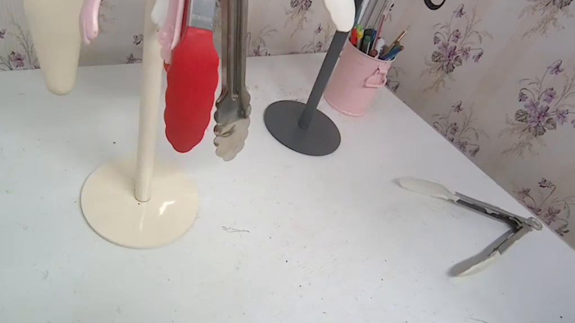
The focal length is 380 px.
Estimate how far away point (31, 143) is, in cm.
48.4
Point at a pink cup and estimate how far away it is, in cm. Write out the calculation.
Location: (359, 77)
Edges: (341, 112), (368, 56)
Span in the image = √((368 − 341)² + (112 − 56)²) = 62 px
Physical span ≈ 11.0 cm
Depth = focal length × physical span / span in the image = 380 × 11.0 / 62 = 67.4 cm
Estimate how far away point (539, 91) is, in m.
0.71
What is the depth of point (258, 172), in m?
0.56
